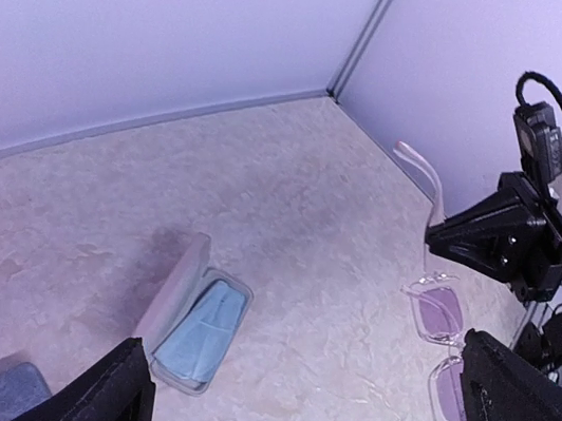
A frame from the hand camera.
Operator: how far in front of the tool tip is the light-blue cloth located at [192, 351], along the approach
(Unit: cm) Reply in plain English.
Robot: The light-blue cloth lies ahead of the gripper tips, along the gripper axis, by 19.7 cm.
Operator: What lateral offset separates the light-blue cloth from the gripper's fingertips? (Unit: cm) Reply in plain English.
Robot: The arm's lateral step to align the jaws with the light-blue cloth is 12.6 cm left.
